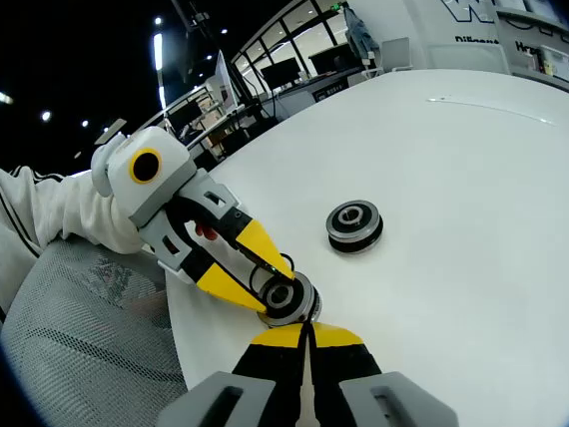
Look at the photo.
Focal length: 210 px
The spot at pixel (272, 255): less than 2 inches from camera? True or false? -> false
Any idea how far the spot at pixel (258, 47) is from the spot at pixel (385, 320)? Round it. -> About 222 inches, straight-line.
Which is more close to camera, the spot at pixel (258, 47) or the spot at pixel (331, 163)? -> The spot at pixel (331, 163).
